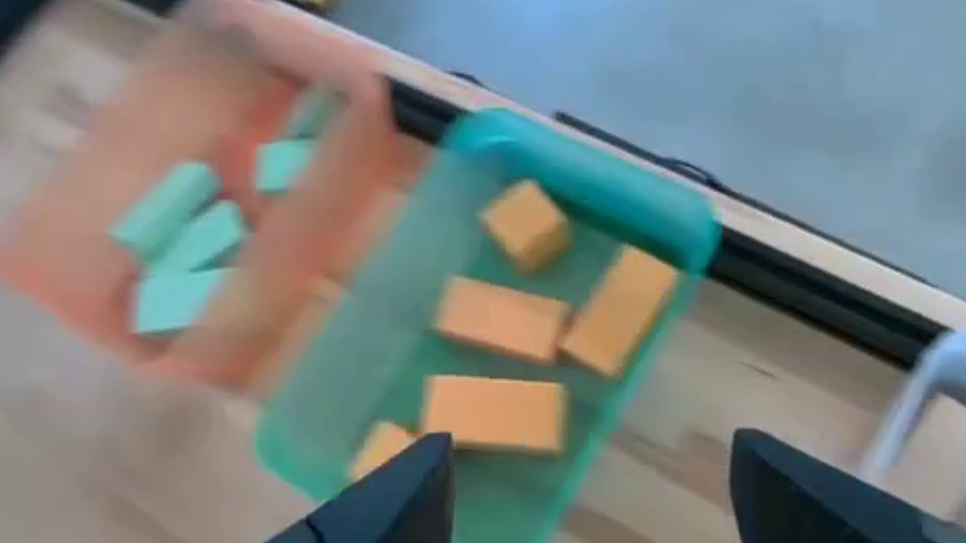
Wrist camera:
How far apart are the fingertips and the tan wooden block at <502, 415>? (in m) Number only. Answer: 0.194
What lateral correction lines the TCP up with the orange block at <502, 319>? (in m) Number only. Positive means right. Answer: -0.027
In the approach direction, what's the distance between the fingertips and the orange block at <502, 319>? (in m) Number only. Answer: 0.211
